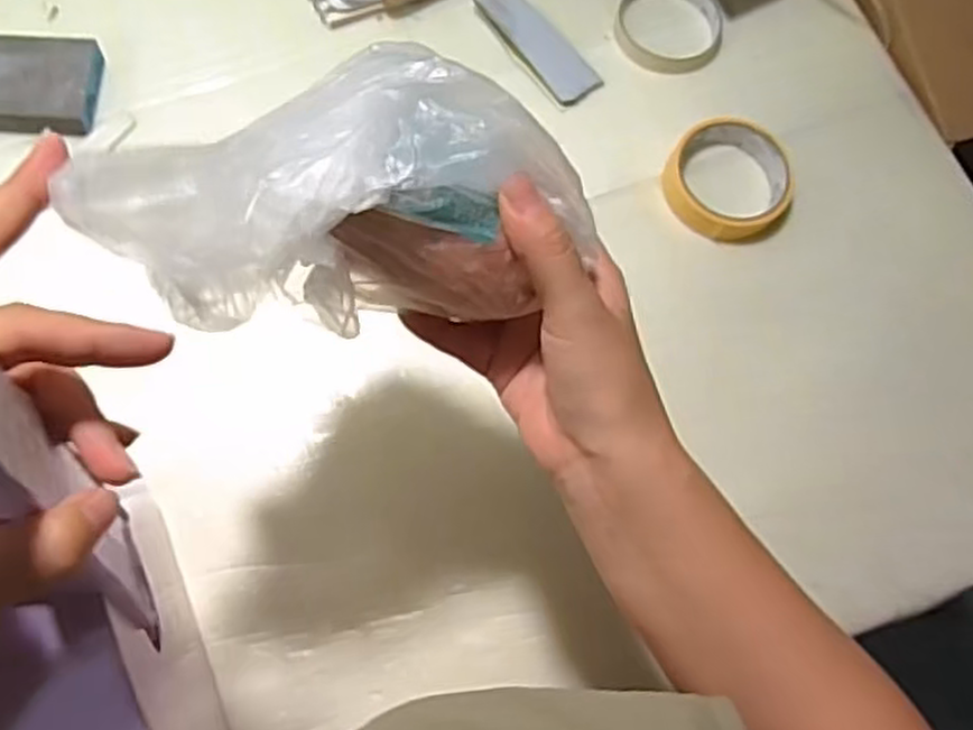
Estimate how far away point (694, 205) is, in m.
0.601
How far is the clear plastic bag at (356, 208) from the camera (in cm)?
30.1
